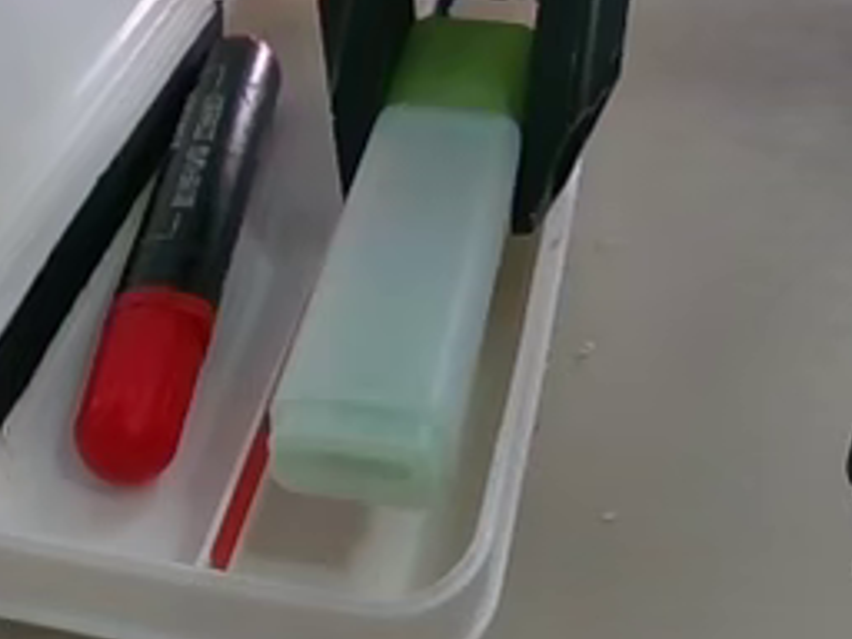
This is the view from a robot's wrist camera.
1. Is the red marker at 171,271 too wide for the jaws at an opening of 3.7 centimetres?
Nope.
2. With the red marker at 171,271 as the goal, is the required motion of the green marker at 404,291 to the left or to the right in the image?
Left.
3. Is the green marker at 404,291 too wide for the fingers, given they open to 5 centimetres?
Nope.
